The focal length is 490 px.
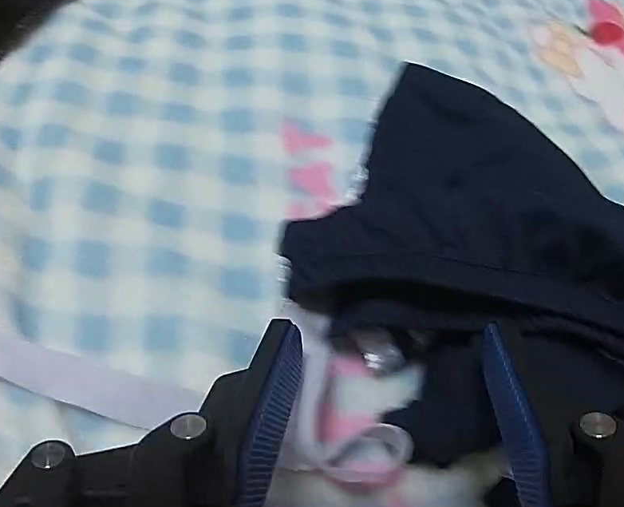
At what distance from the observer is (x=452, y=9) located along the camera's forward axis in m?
0.308

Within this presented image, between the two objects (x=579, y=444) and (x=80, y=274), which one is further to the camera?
(x=80, y=274)

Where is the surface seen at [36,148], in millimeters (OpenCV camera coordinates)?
(-127, -43, 195)

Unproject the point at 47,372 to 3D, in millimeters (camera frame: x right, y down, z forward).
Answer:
(-92, 42, 149)

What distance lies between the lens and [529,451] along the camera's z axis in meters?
0.072

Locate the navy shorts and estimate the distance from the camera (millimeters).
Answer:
(504, 235), 153 millimeters

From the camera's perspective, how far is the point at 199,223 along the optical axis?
191mm

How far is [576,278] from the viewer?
146mm

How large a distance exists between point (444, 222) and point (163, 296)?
101mm

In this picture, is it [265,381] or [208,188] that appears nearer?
[265,381]

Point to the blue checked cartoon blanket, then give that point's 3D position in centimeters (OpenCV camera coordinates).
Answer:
(209, 75), at (-5.4, -8.9, 23.6)

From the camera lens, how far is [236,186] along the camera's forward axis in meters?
0.204

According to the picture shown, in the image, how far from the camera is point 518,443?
0.079 meters

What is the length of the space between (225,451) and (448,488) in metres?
0.105

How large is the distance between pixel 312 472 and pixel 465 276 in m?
0.077

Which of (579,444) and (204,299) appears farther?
(204,299)

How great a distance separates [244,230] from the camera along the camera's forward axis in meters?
0.194

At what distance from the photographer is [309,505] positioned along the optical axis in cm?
13.8
